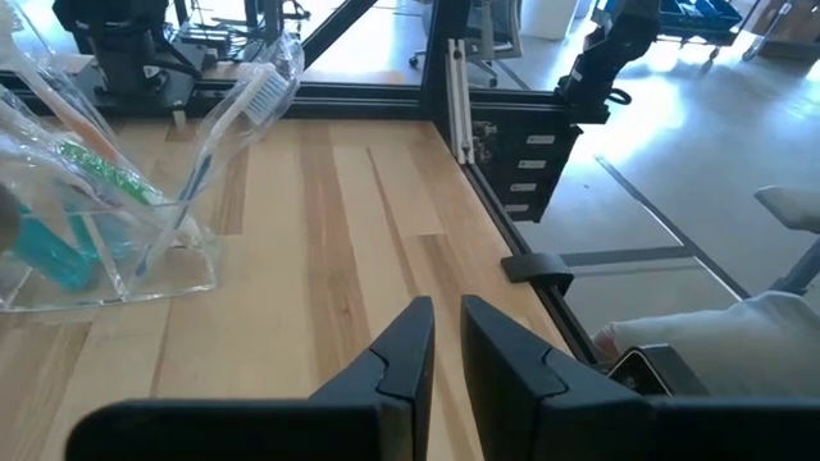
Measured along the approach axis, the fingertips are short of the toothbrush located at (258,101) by 0.136 metres.
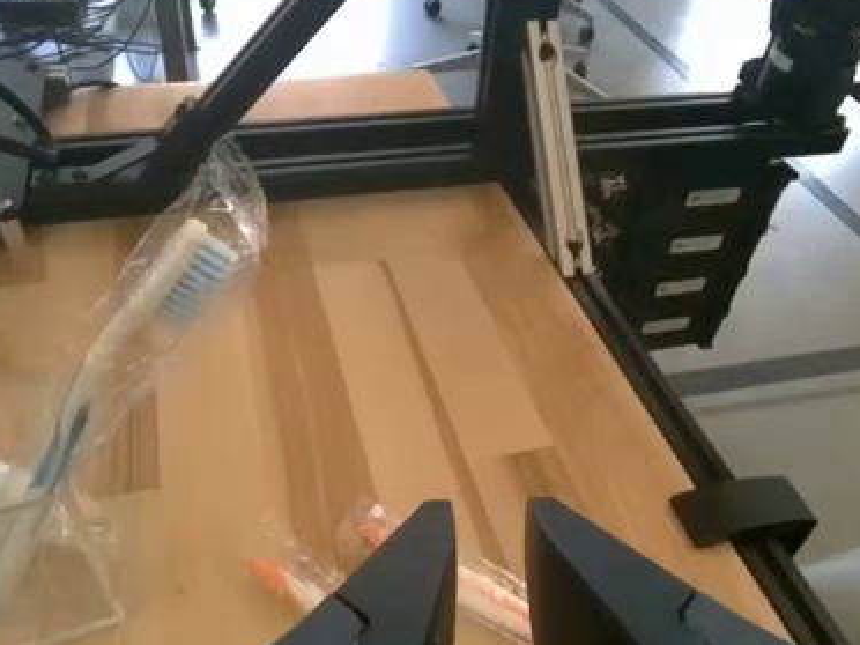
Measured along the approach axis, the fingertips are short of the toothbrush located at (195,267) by 0.084 metres.
